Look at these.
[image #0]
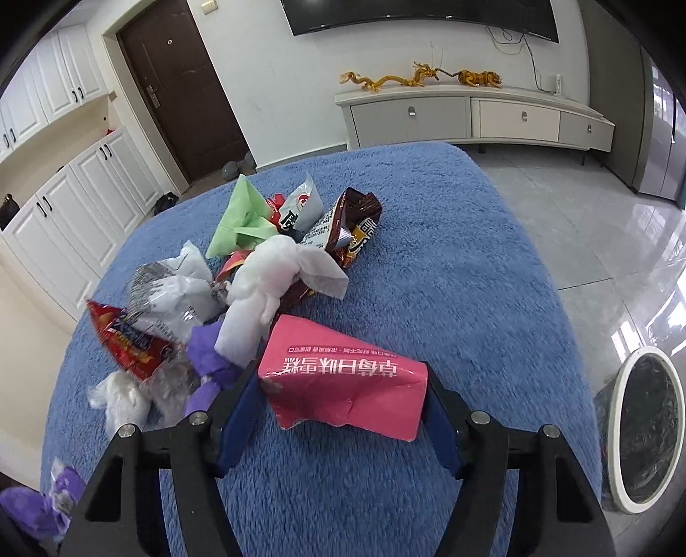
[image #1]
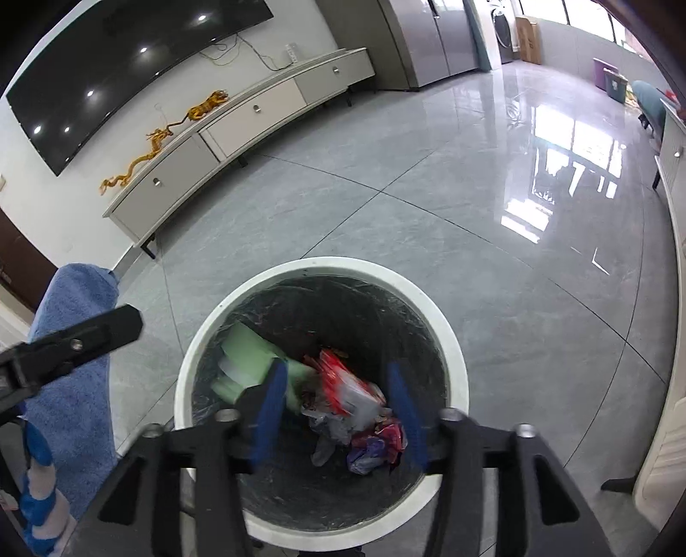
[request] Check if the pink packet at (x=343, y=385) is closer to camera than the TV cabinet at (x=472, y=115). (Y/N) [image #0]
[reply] Y
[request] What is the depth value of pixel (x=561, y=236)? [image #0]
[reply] 27.9in
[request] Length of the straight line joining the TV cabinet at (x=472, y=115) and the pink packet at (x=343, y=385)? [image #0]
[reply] 55.2in
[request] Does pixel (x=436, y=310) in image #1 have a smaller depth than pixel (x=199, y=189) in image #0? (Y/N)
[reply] Y
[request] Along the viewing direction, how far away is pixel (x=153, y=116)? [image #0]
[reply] 56.5in
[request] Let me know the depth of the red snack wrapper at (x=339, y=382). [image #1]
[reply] 11.4in
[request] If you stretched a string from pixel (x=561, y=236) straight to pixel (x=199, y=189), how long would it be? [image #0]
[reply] 95.2in
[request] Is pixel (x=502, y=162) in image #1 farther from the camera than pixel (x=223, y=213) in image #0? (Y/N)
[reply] Y
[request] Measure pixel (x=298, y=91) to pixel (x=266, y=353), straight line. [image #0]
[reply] 59.9in
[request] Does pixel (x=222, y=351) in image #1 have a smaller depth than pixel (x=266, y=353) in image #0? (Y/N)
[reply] N
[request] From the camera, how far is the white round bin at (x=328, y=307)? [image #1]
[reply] 11.3in
